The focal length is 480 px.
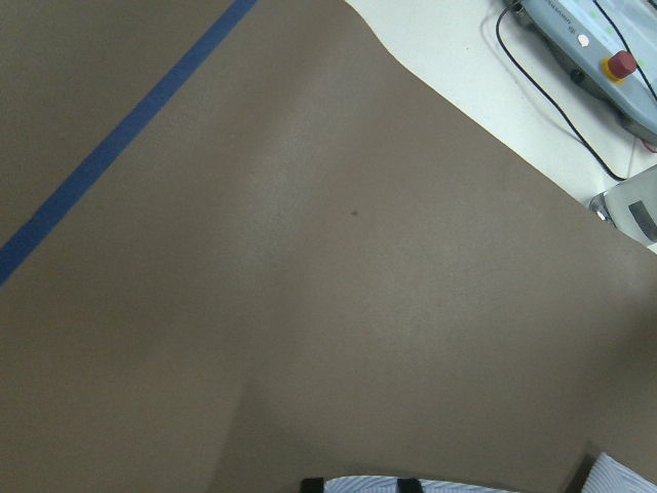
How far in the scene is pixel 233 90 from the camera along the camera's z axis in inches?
10.38

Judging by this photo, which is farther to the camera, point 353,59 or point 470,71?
point 470,71

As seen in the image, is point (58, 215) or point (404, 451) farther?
point (404, 451)

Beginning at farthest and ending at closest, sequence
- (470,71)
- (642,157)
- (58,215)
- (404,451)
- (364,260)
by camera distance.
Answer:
(642,157) → (470,71) → (364,260) → (404,451) → (58,215)

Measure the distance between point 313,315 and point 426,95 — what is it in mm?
175

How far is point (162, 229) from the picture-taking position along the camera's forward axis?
0.226m

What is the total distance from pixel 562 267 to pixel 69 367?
0.960ft

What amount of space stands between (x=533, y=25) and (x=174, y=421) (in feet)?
1.931

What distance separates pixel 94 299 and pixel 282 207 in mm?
100

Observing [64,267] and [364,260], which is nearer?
[64,267]

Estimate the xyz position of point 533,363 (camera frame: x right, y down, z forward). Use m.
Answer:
(0.123, 0.068, 0.286)

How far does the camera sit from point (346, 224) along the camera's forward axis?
0.872ft

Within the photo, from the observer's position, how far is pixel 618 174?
54.7 cm

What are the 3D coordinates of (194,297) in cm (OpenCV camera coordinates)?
(-6.2, 2.2, 22.2)

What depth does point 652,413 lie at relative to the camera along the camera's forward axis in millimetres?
312

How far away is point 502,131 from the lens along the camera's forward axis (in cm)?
49.3

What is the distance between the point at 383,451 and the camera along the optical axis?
9.23 inches

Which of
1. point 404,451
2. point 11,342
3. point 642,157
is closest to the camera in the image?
point 11,342

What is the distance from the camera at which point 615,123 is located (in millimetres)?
575

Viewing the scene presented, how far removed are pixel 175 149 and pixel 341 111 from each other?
0.103m

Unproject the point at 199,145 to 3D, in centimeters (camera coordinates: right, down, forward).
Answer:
(-6.7, -5.4, 24.6)

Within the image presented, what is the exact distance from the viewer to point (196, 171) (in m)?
0.241

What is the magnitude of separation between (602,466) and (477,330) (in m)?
0.111
